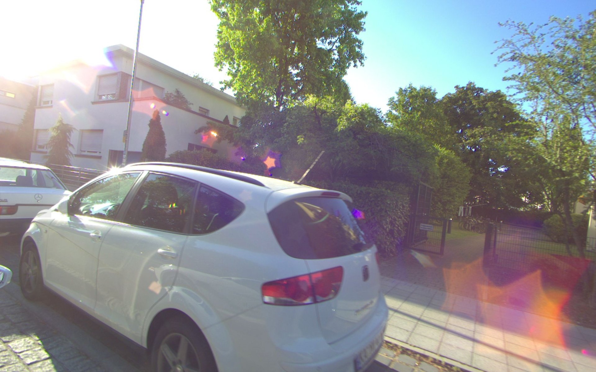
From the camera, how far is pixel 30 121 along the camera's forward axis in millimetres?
25982

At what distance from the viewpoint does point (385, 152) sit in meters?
7.92

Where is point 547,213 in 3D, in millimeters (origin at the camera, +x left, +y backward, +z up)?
(-36085, -44539, -2663)

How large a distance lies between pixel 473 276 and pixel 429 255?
6.29ft

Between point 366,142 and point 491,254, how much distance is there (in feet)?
14.7

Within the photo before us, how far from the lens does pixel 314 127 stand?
8628 millimetres

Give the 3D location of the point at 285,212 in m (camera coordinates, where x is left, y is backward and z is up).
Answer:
(0.09, -1.88, -0.10)

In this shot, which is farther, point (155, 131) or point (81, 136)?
point (81, 136)

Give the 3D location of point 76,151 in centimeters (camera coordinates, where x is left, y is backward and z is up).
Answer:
(1367, -1879, 254)

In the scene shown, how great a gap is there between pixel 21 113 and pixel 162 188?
38.7 m

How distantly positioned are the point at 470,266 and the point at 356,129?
445cm

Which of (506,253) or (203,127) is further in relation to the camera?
(203,127)

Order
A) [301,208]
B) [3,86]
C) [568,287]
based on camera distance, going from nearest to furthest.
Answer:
[301,208] < [568,287] < [3,86]

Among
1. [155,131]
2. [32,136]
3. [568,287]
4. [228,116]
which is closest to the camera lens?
[568,287]

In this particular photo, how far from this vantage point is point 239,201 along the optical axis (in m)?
1.99

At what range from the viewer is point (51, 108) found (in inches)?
824

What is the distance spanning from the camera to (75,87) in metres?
19.3

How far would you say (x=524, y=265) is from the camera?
8.95 meters

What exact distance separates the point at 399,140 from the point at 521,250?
30.4ft

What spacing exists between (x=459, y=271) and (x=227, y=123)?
15876 mm

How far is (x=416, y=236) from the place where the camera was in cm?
968

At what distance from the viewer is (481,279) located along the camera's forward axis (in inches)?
258

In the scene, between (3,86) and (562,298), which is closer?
(562,298)
